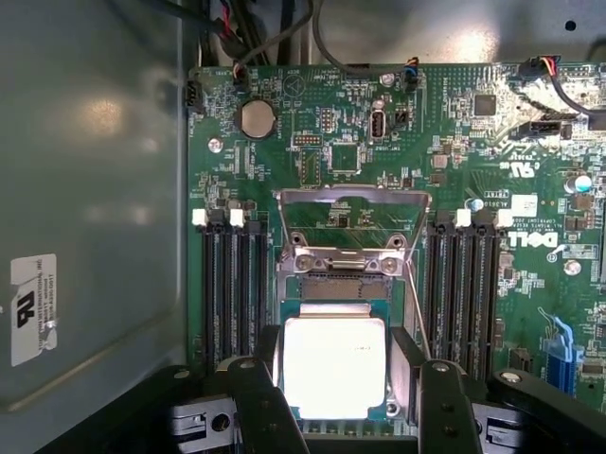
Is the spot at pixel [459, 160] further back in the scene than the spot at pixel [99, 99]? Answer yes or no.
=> Yes
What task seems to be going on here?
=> The gripper seems to be installing or removing a processor on a computer motherboard.
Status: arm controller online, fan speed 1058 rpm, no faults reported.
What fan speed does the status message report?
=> The status message reports a fan speed of 1058 rpm.
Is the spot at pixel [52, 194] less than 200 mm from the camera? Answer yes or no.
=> Yes
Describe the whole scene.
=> A green circuit board is mounted inside a grey metal case, with dark memory slots on both sides of a central processor socket. Black gripper fingers reach in from the bottom of the view around a bright, square metal-topped chip. Several cables run along the top of the board.
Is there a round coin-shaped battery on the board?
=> Yes, there is a round coin-shaped battery near the upper left of the board.
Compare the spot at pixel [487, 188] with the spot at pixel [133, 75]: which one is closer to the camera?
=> The spot at pixel [133, 75]
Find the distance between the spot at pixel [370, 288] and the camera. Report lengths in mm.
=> 200 mm
